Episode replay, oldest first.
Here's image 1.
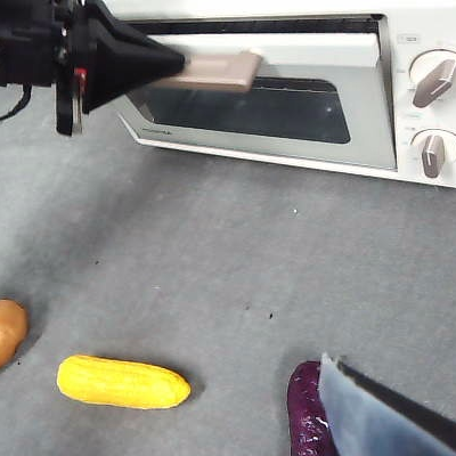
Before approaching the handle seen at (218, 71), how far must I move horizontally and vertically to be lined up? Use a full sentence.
Centering the claw on the handle seen at (218, 71) means moving it 2.0 inches right and 2.9 inches up.
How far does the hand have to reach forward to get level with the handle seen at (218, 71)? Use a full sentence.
Ignoring sideways offset, the handle seen at (218, 71) is ahead of the fingertips along the approach axis by 11.6 inches.
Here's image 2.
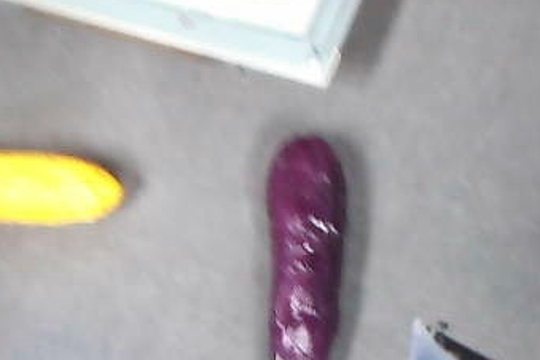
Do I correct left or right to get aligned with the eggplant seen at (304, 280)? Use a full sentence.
Compared with the jaws, the eggplant seen at (304, 280) is off to the right.
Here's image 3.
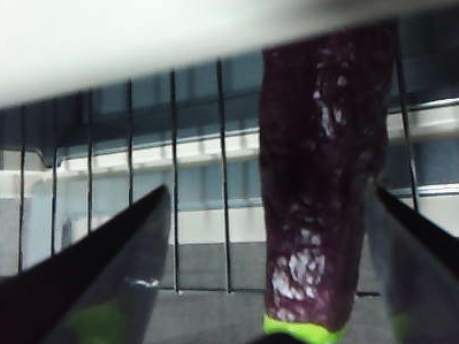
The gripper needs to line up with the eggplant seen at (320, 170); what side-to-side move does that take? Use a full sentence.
Centering the tool tip on the eggplant seen at (320, 170) calls for a sideways translation of 0.5 inches right.
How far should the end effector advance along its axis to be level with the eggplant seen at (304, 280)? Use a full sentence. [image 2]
The approach depth from the fingertips to the eggplant seen at (304, 280) is about 8.1 inches.
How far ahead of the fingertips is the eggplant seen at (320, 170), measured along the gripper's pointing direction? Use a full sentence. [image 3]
The along-axis distance from the fingertips to the eggplant seen at (320, 170) works out to 0.2 inches.
